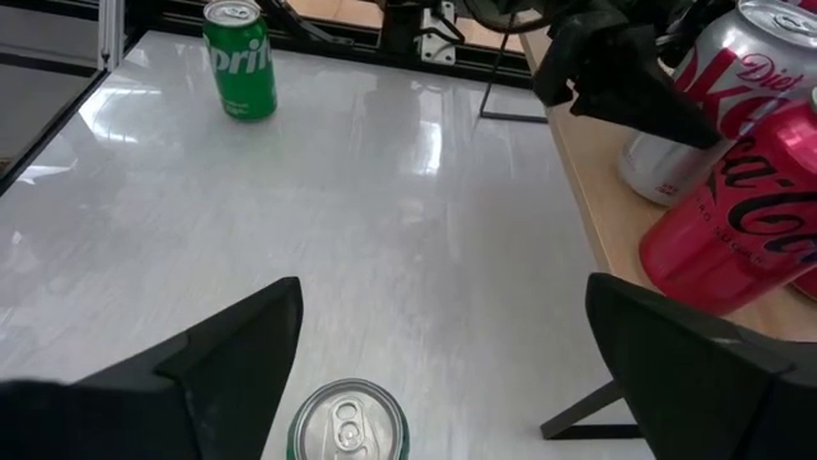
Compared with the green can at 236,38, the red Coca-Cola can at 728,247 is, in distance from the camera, closer.
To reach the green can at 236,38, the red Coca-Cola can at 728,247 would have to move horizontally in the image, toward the left.
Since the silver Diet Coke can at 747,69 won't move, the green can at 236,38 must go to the right in the image to meet it.
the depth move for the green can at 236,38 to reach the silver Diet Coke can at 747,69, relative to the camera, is closer
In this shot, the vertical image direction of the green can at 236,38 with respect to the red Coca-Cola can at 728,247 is up.
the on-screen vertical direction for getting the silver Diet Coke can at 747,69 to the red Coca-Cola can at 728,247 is down
